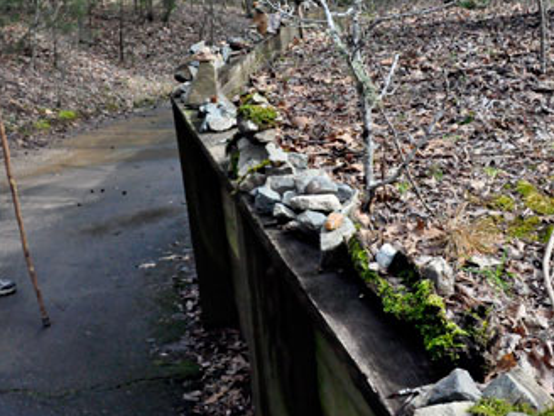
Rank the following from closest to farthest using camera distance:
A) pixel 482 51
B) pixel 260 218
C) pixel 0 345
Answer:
pixel 260 218
pixel 0 345
pixel 482 51

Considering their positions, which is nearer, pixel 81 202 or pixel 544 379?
pixel 544 379

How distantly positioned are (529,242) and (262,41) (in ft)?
17.4

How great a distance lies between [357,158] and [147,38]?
21028 mm

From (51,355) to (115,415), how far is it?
0.81 meters

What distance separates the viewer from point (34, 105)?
46.4ft

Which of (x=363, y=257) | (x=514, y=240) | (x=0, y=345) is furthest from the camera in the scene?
(x=0, y=345)

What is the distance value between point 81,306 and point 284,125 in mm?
2031

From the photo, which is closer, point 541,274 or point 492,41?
point 541,274

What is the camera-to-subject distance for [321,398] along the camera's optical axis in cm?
245

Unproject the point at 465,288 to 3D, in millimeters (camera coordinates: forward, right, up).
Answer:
(2819, 728, -309)

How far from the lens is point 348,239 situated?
2.38 m

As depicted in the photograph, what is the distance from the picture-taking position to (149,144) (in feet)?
38.5

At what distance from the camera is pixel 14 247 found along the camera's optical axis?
22.1 feet

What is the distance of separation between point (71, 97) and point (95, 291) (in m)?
10.8

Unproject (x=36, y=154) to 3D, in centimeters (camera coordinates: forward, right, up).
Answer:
(1124, -365, 81)

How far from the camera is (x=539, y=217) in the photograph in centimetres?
379

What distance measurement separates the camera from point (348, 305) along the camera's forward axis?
7.00 ft

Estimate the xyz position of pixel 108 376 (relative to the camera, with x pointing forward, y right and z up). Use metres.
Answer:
(4.62, -1.04, -1.04)

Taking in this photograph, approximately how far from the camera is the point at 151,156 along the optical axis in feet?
35.2

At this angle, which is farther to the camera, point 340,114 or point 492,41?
point 492,41

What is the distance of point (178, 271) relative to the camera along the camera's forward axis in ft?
20.8

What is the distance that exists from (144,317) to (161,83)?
15653mm
